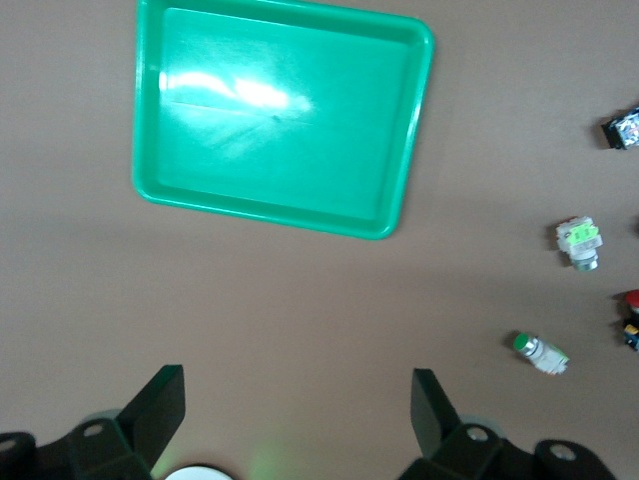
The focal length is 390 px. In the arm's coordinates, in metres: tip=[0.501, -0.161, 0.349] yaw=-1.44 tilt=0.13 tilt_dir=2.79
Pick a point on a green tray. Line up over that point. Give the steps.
Green tray: at (278, 107)
Spot straight below the gripper: (331, 235)
Error right in the image: about -0.062 m
Error up in the image: about 0.162 m
Image right, in the arm's axes = (cos(yaw), sin(yaw)) = (cos(-1.44), sin(-1.44)) = (0.130, -0.991)
Image up, in the arm's axes = (-sin(yaw), cos(yaw)) = (0.991, 0.130)
Move = error right * image right + error up * image up = -0.062 * (0.130, -0.991) + 0.162 * (0.991, 0.130) = (0.152, 0.083) m
New position = tip + move = (0.501, -0.161) + (0.152, 0.083) = (0.653, -0.078) m
Distance to move = sqrt(0.152^2 + 0.083^2) = 0.173 m
Lined up to begin with (within 0.02 m)? 0.173 >= 0.02, so no
